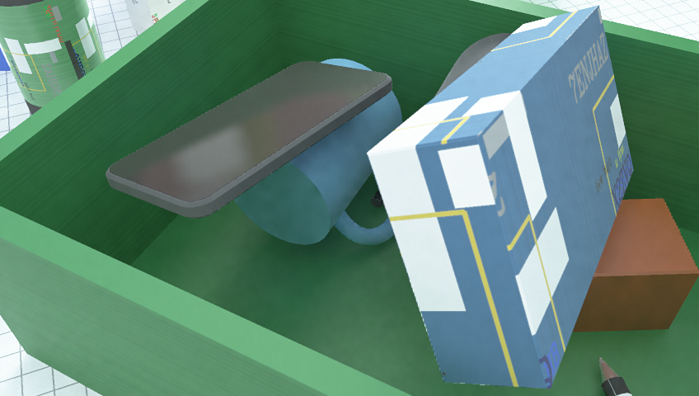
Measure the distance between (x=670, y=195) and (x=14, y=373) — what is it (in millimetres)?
383

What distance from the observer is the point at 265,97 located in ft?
1.162

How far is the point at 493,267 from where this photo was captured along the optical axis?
0.202 meters

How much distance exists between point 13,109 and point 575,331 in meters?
0.432

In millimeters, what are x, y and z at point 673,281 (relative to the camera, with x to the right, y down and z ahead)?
(159, 41, 328)

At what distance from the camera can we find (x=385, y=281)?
38.6 centimetres

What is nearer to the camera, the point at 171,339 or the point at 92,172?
the point at 171,339

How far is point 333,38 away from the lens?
17.47 inches

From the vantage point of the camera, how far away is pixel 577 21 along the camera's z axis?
0.299m

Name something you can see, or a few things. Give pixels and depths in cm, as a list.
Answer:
- box [509, 199]: 20.0 cm

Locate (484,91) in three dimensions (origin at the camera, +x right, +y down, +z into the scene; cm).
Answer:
(4.7, -3.7, 23.2)

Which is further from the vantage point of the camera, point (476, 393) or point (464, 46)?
point (464, 46)

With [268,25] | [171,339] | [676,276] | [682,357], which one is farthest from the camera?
[268,25]

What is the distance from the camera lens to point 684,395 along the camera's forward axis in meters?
0.333

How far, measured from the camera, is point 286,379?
0.217 metres

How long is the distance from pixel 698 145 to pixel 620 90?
53mm

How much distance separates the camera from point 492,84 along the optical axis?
23.9cm

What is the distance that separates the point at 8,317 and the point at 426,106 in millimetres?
235
